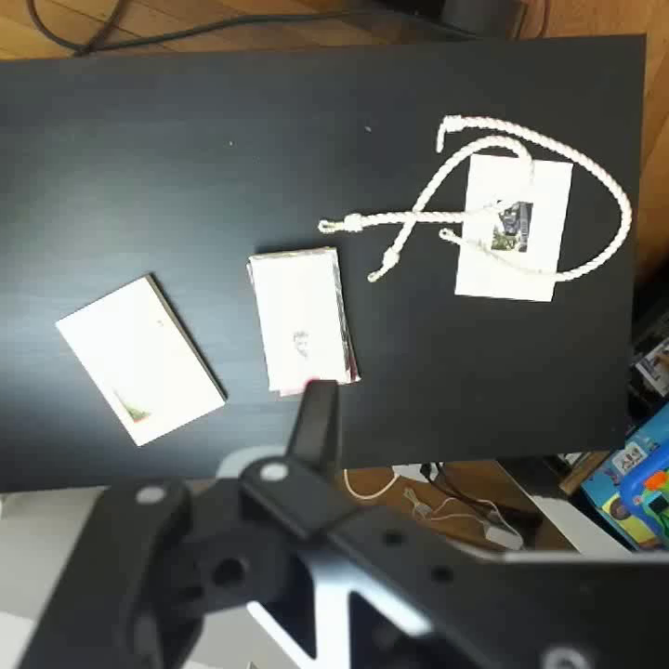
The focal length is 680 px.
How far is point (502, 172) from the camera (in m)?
0.856
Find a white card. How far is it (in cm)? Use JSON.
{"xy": [520, 230], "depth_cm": 88.1}
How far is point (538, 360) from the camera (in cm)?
93.8
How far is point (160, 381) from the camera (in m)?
0.903
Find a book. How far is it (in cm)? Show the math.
Location: (128, 340)
Edges: (102, 298), (181, 426)
Size in pixels = √((181 - 102)² + (426 - 298)²) = 150 px
Actual size ≈ 19.7 cm
Depth = focal length × actual size / size in pixels = 680 × 19.7 / 150 = 89.3 cm
